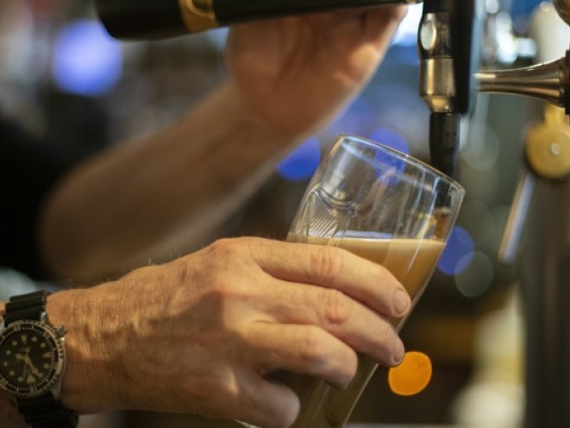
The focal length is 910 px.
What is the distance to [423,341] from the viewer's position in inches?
147

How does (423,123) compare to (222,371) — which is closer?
(222,371)

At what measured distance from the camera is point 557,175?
0.87 m

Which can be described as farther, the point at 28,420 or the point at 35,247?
the point at 35,247

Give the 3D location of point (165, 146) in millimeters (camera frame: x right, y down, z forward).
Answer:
(-175, -99, 1327)

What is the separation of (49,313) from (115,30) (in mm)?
271

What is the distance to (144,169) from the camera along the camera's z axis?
1355 mm

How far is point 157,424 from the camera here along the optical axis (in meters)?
3.31

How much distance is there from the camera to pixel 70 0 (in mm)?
4006

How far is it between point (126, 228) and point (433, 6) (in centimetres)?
86

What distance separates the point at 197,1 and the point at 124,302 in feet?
0.87

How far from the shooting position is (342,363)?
0.55 metres

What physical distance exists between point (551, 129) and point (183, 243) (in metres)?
0.82

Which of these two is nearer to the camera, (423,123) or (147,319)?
(147,319)

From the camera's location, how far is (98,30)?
3.97 meters

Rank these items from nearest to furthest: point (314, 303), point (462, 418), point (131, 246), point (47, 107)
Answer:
point (314, 303) < point (131, 246) < point (462, 418) < point (47, 107)

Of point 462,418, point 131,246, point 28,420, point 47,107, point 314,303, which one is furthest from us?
point 47,107

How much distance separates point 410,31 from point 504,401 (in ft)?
5.24

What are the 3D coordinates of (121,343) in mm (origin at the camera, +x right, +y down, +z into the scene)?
(-112, 89, 623)

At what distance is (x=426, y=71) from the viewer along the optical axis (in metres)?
0.63

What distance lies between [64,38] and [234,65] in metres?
3.09

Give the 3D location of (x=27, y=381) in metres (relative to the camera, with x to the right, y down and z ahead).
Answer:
(-0.19, 0.12, 0.66)

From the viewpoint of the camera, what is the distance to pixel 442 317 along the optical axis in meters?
3.81
